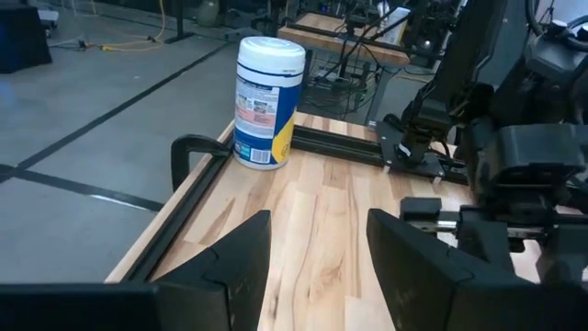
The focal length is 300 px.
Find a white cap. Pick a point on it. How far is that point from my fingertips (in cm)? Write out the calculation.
Where the fingertips would meet: at (323, 220), depth ~ 11.0 cm
White cap: at (274, 55), depth ~ 44.7 cm
Forward = object depth - fingertip depth = 44.7 - 11.0 = 33.7 cm
Right of the fingertips ~ -4.3 cm
Down from the fingertips ~ -18.8 cm
Straight-line distance = sqrt(forward**2 + right**2 + down**2) = sqrt(33.7**2 + (-4.3)**2 + (-18.8)**2) = 38.8 cm
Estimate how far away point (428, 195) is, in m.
0.570
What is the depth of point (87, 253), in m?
1.305
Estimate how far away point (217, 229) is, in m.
0.416
